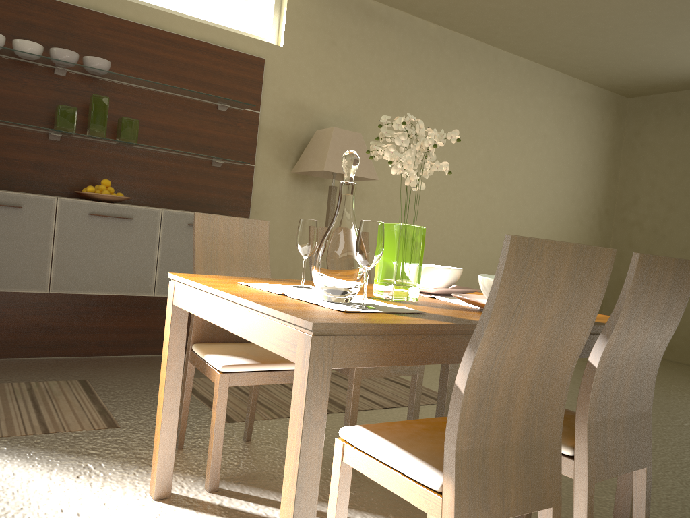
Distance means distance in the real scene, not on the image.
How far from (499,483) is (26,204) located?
3.12 metres

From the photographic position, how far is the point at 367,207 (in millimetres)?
5211

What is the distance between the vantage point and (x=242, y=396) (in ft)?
11.3

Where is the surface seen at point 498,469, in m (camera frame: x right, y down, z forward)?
(0.34, 0.47, 1.33)

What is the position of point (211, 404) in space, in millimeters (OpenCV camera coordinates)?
(-726, 788, 3242)

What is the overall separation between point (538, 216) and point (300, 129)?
3038mm

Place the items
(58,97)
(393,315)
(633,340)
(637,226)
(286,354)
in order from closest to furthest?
(286,354)
(393,315)
(633,340)
(58,97)
(637,226)

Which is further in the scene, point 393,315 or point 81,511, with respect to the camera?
point 81,511

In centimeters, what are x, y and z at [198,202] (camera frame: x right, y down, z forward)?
(-106, -41, 433)

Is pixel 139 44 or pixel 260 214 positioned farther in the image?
pixel 260 214

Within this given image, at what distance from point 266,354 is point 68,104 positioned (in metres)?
2.45

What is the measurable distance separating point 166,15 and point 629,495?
3924 millimetres

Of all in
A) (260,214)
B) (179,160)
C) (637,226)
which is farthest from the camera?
(637,226)

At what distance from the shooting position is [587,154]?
22.5 feet

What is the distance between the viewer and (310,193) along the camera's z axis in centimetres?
489

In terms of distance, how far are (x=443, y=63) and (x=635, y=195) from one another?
10.2 feet

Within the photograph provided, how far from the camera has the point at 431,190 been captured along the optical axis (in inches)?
220

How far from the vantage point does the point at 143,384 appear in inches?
137

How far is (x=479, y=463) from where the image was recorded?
130 centimetres

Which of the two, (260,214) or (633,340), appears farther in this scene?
(260,214)

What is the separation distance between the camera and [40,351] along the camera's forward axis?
3842 millimetres

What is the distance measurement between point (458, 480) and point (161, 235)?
3023 mm

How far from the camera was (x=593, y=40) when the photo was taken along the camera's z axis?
545cm
